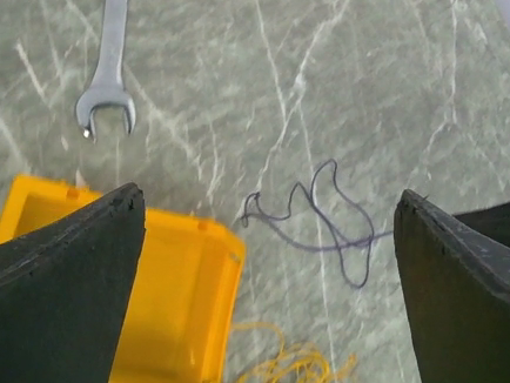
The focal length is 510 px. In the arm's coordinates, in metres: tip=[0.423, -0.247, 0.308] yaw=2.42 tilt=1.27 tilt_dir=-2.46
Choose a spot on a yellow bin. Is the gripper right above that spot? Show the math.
Yellow bin: at (182, 301)
Spot straight below the gripper: (102, 269)
Error right in the picture ≈ 0.065 m
Error up in the picture ≈ -0.021 m
Picture right, in the arm's axes = (cos(yaw), sin(yaw)) = (cos(2.42), sin(2.42)) = (-0.751, 0.661)
Picture up, in the arm's axes = (-sin(yaw), cos(yaw)) = (-0.661, -0.751)
Move = error right · picture right + error up · picture up = 0.065 · (-0.751, 0.661) + (-0.021) · (-0.661, -0.751) = (-0.035, 0.059) m
Target = tip + move = (0.423, -0.247) + (-0.035, 0.059) = (0.388, -0.188) m
Length of the move = √((-0.035)² + 0.059²) = 0.069 m
Lined up (within 0.02 m)? 0.069 ≥ 0.02, so no
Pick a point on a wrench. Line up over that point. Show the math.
Wrench: at (106, 93)
Spot straight below the gripper: (102, 269)
Error right in the picture ≈ -0.018 m
Error up in the picture ≈ 0.139 m
Picture right, in the arm's axes = (cos(yaw), sin(yaw)) = (cos(2.42), sin(2.42)) = (-0.751, 0.661)
Picture up, in the arm's axes = (-sin(yaw), cos(yaw)) = (-0.661, -0.751)
Move = error right · picture right + error up · picture up = -0.018 · (-0.751, 0.661) + 0.139 · (-0.661, -0.751) = (-0.078, -0.116) m
Target = tip + move = (0.423, -0.247) + (-0.078, -0.116) = (0.345, -0.363) m
Length of the move = √((-0.078)² + (-0.116)²) = 0.140 m
Lined up before moving (within 0.02 m)? 0.140 ≥ 0.02, so no
